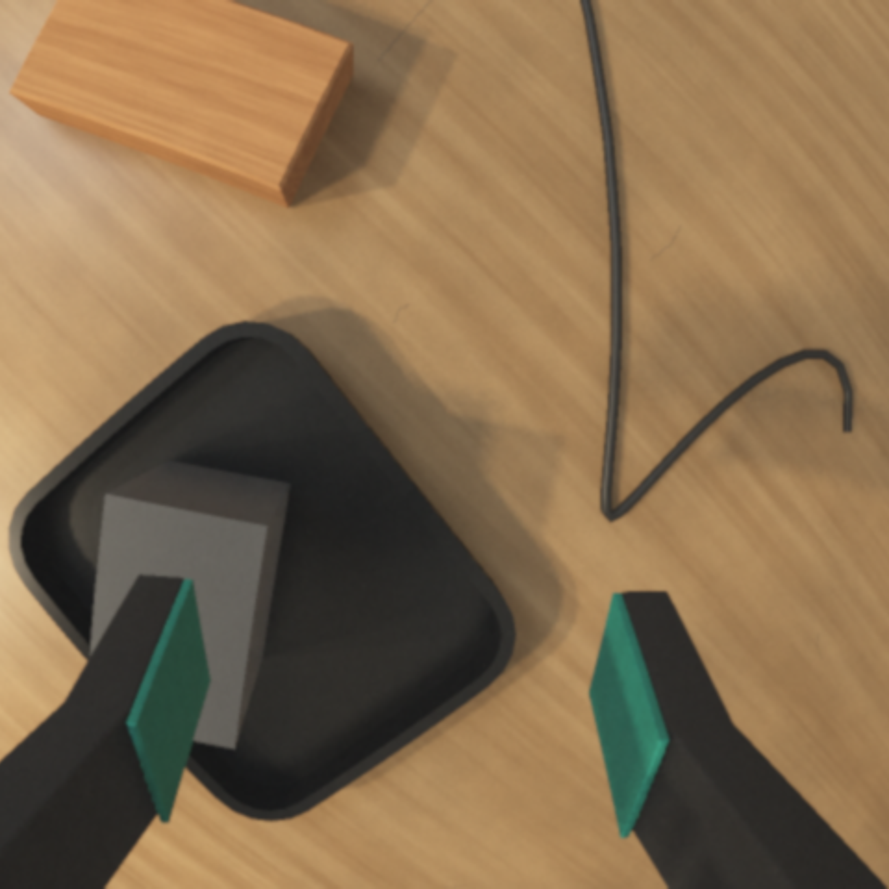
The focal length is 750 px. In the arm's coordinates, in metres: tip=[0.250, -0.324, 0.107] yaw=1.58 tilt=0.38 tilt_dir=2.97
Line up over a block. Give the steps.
Block: at (208, 549)
Going straight down, the gripper lands at: (379, 507)
Gap right in the picture ≈ -0.043 m
Gap up in the picture ≈ 0.001 m
Picture right, in the arm's axes = (cos(yaw), sin(yaw)) = (cos(1.58), sin(1.58)) = (-0.009, 1.000)
Picture up, in the arm's axes = (-sin(yaw), cos(yaw)) = (-1.000, -0.009)
Move = gap right · picture right + gap up · picture up = -0.043 · (-0.009, 1.000) + 0.001 · (-1.000, -0.009) = (-0.001, -0.043) m
New position = tip + move = (0.250, -0.324) + (-0.001, -0.043) = (0.249, -0.367) m
Length of the move = √((-0.001)² + (-0.043)²) = 0.043 m
Lined up to begin with (within 0.02 m)? 0.043 ≥ 0.02, so no
